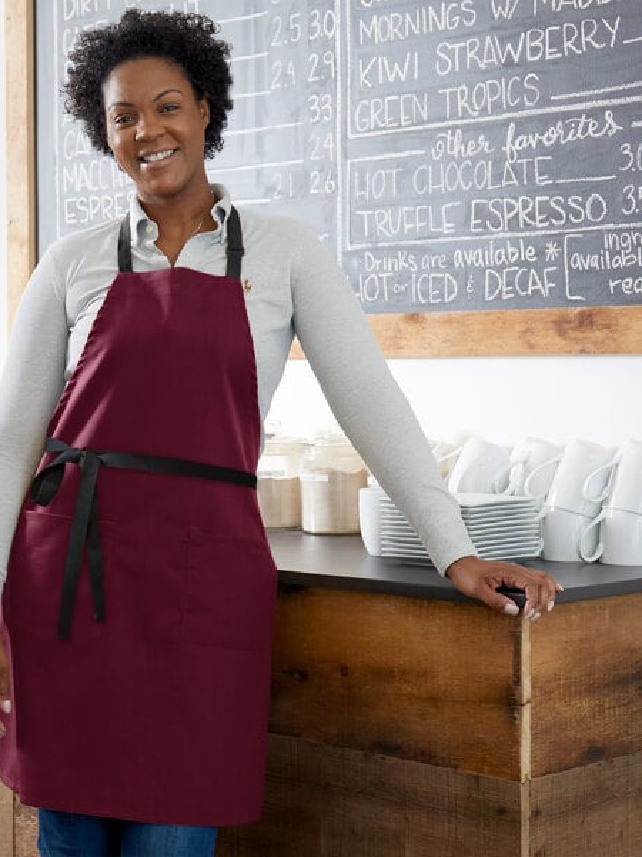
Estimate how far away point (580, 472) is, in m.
2.375
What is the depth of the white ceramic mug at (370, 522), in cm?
240.6
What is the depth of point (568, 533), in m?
2.349
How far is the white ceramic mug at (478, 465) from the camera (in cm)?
253.1
